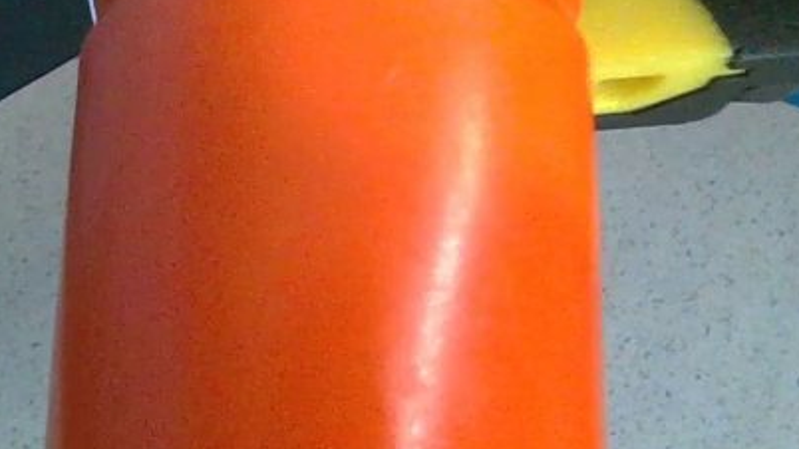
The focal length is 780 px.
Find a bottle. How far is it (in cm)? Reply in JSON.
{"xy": [320, 326], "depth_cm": 5.6}
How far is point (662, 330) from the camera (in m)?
0.392
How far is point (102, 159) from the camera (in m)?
0.065
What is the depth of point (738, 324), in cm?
39.6
